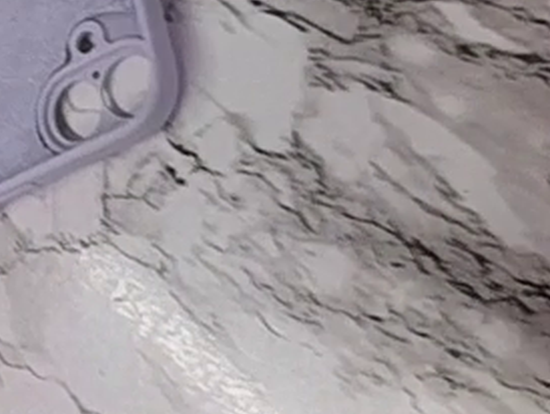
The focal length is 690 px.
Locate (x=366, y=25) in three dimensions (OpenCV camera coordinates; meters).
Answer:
(0.021, -0.042, 0.155)

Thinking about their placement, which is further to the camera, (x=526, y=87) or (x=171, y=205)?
(x=171, y=205)

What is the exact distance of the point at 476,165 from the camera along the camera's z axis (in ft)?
0.478

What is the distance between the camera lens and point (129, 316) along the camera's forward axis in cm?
18.0

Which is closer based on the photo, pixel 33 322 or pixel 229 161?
pixel 229 161

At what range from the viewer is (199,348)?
6.77 inches

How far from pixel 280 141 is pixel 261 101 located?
11mm

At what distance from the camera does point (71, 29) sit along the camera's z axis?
18.4cm

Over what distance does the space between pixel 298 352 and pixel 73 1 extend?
0.113 m

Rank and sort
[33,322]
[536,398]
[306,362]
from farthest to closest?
[33,322] > [306,362] > [536,398]

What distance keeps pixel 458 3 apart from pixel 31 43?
121 millimetres

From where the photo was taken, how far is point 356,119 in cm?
15.6

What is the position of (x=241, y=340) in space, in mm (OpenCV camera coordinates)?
(-8, 33, 167)

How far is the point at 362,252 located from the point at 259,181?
30mm

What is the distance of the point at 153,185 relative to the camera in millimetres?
176

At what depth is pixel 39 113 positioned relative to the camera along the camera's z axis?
0.620 feet

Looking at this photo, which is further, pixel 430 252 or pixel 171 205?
pixel 171 205

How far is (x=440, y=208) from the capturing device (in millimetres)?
149

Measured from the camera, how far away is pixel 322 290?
0.159 metres

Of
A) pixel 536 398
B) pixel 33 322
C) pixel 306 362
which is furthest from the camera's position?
pixel 33 322

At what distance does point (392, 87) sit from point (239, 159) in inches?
1.61

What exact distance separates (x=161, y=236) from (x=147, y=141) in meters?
0.024

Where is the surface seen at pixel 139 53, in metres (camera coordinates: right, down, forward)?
(-0.036, -0.039, 0.176)
